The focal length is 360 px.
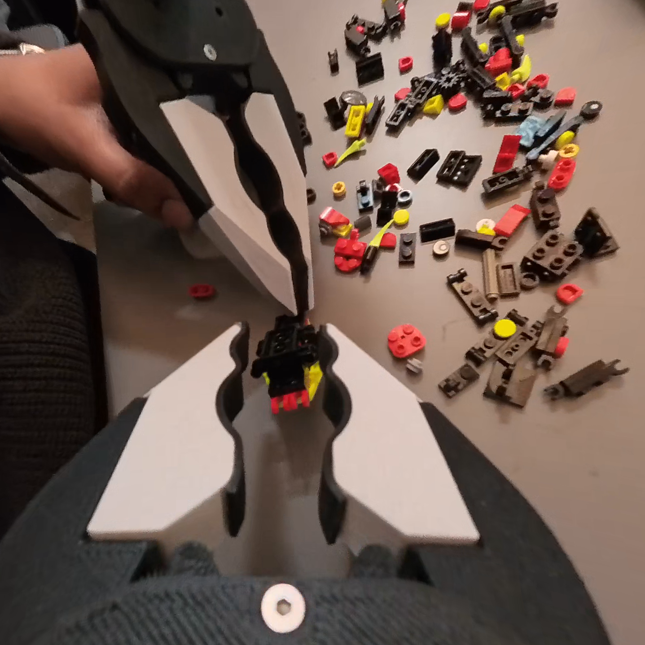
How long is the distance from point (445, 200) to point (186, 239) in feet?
0.45

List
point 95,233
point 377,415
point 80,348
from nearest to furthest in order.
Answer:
point 377,415 → point 80,348 → point 95,233

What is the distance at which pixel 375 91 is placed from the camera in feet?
0.80

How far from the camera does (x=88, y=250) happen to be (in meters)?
0.27

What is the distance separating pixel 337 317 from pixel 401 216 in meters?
0.06

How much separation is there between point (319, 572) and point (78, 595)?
13.2 centimetres

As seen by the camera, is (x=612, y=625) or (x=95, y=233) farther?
(x=95, y=233)

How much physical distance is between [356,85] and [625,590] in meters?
0.28

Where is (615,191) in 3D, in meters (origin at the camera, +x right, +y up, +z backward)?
(0.129, 0.057, -0.185)

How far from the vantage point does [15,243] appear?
212 mm

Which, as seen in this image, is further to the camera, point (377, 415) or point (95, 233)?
point (95, 233)

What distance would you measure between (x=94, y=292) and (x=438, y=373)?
9.40 inches

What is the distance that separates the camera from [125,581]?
0.05 metres

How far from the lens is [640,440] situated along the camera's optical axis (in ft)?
0.48

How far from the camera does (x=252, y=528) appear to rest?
0.17 m

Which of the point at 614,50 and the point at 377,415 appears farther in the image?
the point at 614,50

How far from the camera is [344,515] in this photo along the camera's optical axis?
69mm

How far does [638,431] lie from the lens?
148 millimetres

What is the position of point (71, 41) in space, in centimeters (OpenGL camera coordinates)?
(-58.4, 64.0, -84.5)

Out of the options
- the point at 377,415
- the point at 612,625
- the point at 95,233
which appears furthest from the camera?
the point at 95,233

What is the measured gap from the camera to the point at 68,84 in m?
0.17

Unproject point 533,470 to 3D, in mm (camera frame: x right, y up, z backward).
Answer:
(84, -61, -150)

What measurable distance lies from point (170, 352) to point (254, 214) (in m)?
0.10
